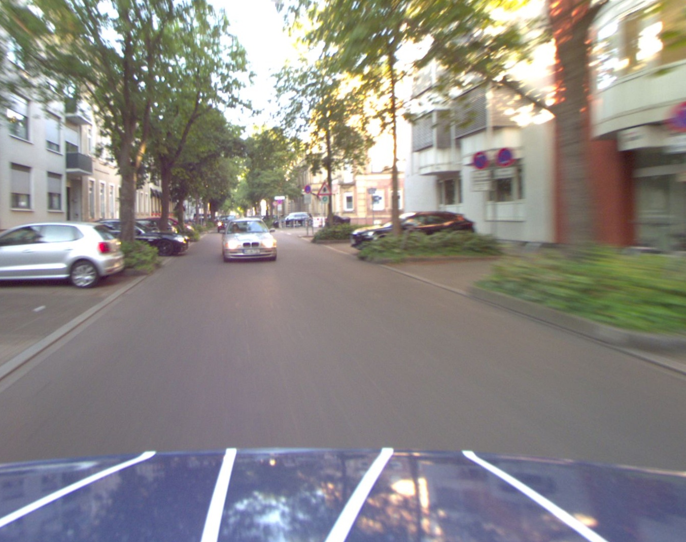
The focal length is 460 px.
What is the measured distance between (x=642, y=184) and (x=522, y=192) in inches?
299

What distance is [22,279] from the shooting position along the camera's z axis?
8407 mm

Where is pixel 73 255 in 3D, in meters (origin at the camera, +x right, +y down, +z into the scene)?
(-5.64, -0.28, 8.68)

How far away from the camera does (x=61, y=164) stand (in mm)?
20546

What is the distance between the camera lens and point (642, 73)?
15.1 metres

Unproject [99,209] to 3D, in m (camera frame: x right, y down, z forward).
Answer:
(-15.99, -3.90, 27.29)

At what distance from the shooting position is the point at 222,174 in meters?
37.1

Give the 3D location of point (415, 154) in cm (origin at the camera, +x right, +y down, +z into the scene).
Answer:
(400, -707, 2875)

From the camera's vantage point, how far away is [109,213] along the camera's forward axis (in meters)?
29.8

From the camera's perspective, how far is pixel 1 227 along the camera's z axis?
1490 centimetres

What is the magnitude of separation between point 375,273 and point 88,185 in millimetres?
20753

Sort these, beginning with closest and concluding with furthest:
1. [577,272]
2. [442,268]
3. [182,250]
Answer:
[577,272] < [442,268] < [182,250]

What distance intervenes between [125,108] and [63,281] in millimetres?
5109

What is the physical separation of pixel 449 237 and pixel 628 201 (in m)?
4.80

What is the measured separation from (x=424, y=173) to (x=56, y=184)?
61.3 feet

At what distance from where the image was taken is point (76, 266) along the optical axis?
29.3 feet

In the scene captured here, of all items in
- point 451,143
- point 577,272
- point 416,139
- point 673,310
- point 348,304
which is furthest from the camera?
point 416,139

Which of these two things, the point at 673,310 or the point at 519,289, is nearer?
the point at 673,310

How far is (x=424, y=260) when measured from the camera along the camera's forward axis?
14.8 meters

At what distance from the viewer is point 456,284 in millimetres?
11245

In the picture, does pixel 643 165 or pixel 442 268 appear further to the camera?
pixel 643 165

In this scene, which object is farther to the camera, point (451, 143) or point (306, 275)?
point (451, 143)

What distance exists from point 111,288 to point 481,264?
1019 cm
